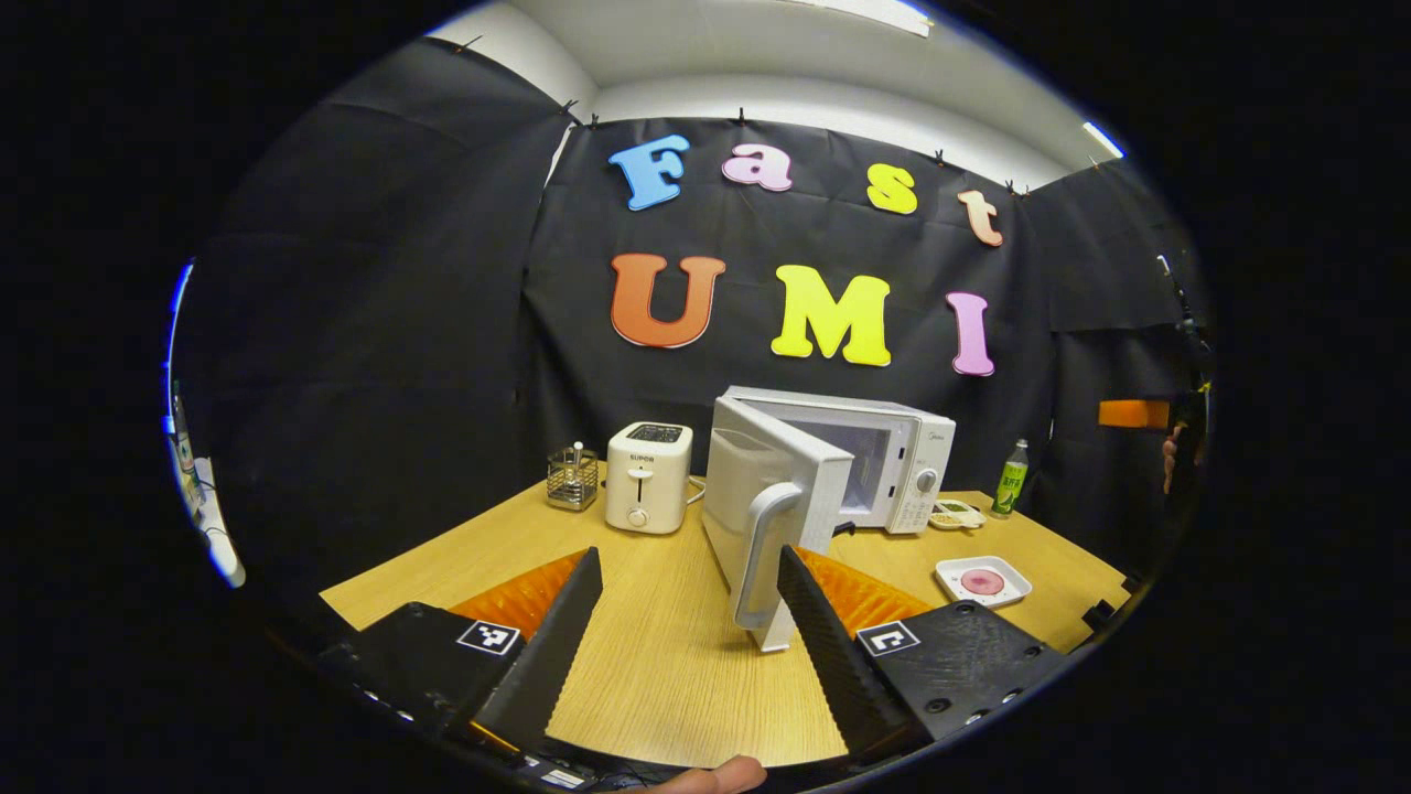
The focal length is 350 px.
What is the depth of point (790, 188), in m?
0.868
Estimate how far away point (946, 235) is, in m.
0.805
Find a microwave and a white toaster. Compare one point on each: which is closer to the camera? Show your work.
Microwave: at (820, 461), depth ≈ 21.4 cm
White toaster: at (648, 448), depth ≈ 48.8 cm
Comparison: 21.4 < 48.8
Answer: microwave
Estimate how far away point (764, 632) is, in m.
0.244
